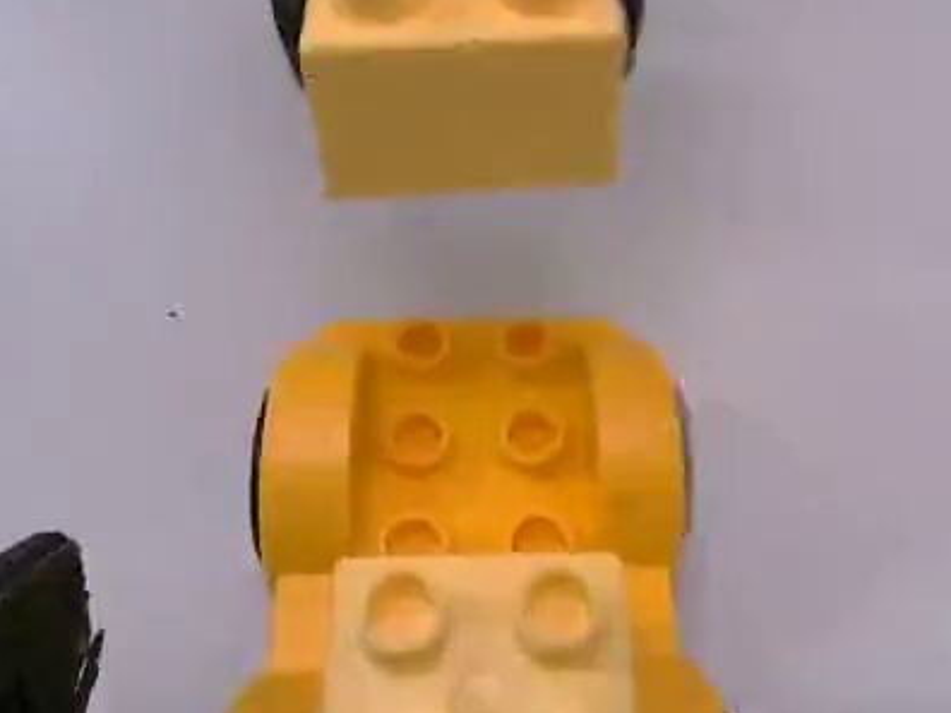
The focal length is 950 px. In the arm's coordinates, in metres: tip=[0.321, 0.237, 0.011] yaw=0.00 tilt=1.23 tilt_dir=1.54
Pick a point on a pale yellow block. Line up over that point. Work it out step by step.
Pale yellow block: pixel (479, 673)
Where the gripper would land: (534, 620)
Gap right in the image ~ -0.006 m
Gap up in the image ~ -0.005 m
Image right, in the arm's axes = (cos(yaw), sin(yaw)) = (cos(0.00), sin(0.00)) = (1.000, 0.000)
Image up, in the arm's axes = (-sin(yaw), cos(yaw)) = (0.000, 1.000)
Move = gap right * image right + gap up * image up = -0.006 * (1.000, 0.000) + (-0.005) * (0.000, 1.000) = (-0.006, -0.005) m
Target = tip + move = (0.321, 0.237) + (-0.006, -0.005) = (0.315, 0.232) m
Length of the move = sqrt((-0.006)**2 + (-0.005)**2) = 0.008 m
Lined up already (within 0.02 m)? 0.008 < 0.02, so yes
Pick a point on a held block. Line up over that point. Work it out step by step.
Held block: pixel (464, 109)
Where the gripper would land: (534, 620)
Gap right in the image ~ -0.010 m
Gap up in the image ~ 0.037 m
Image right, in the arm's axes = (cos(yaw), sin(yaw)) = (cos(0.00), sin(0.00)) = (1.000, 0.000)
Image up, in the arm's axes = (-sin(yaw), cos(yaw)) = (0.000, 1.000)
Move = gap right * image right + gap up * image up = -0.010 * (1.000, 0.000) + 0.037 * (0.000, 1.000) = (-0.010, 0.037) m
Target = tip + move = (0.321, 0.237) + (-0.010, 0.037) = (0.311, 0.274) m
Length of the move = sqrt((-0.010)**2 + 0.037**2) = 0.038 m
Lined up already (within 0.02 m)? 0.038 >= 0.02, so no
